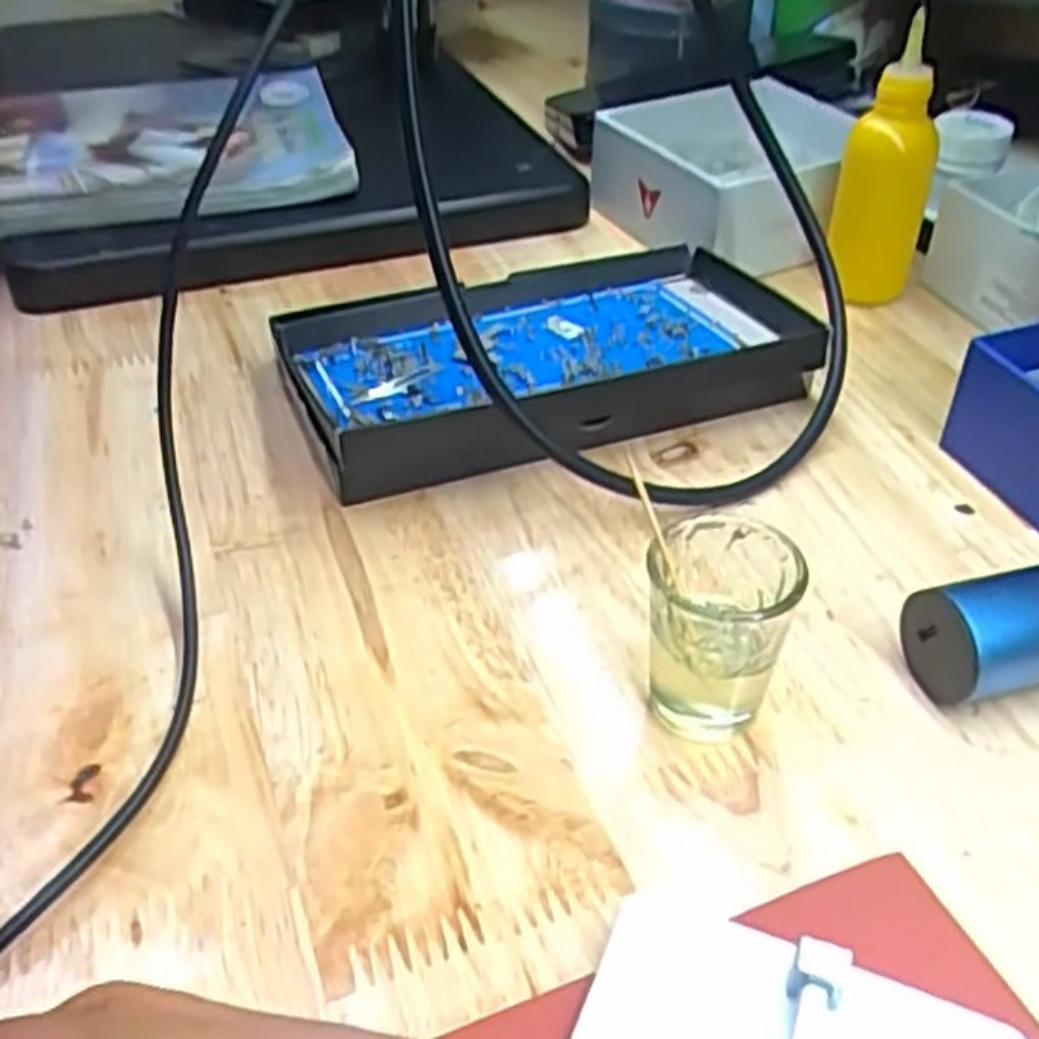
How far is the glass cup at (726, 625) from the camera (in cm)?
26.3
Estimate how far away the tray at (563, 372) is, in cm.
38.2
